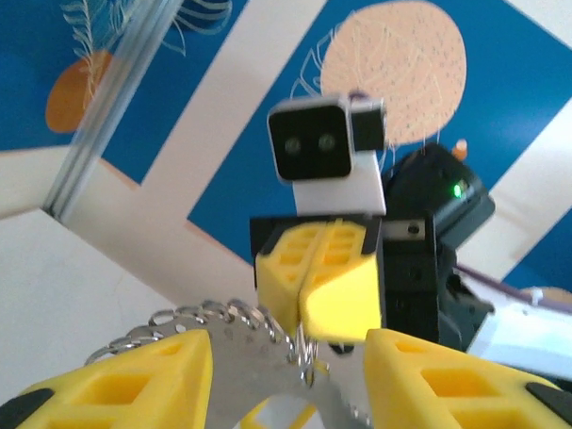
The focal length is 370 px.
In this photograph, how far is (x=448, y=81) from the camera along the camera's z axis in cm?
61.3

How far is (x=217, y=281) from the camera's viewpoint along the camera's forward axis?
750mm

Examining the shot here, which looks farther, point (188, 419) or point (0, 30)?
point (0, 30)

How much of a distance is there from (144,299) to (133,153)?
0.915 ft

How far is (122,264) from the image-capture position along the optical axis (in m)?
0.769

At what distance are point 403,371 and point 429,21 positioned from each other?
66.4cm

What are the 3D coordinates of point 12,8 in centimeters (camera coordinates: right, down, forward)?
(-31.7, -23.9, 42.0)

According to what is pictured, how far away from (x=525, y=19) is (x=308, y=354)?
0.683 m

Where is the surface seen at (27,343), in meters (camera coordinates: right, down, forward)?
(-0.329, 0.165, 0.467)

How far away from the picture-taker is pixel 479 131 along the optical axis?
2.048 ft

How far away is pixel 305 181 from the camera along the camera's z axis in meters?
0.202

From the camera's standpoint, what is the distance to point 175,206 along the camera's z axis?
28.57 inches

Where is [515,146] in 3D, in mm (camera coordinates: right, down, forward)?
(388, -115, 622)

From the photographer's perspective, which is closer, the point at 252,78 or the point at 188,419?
the point at 188,419

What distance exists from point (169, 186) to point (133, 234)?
131 mm

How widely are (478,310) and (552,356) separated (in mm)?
90

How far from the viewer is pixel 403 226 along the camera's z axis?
0.199 meters

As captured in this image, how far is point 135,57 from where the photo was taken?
64.7 centimetres

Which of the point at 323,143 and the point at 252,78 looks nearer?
the point at 323,143

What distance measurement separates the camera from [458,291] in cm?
29.6

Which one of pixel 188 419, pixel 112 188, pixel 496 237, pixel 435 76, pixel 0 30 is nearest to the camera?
pixel 188 419

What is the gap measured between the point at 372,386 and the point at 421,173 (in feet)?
0.640

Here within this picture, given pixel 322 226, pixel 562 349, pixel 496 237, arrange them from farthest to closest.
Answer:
pixel 496 237 > pixel 562 349 > pixel 322 226
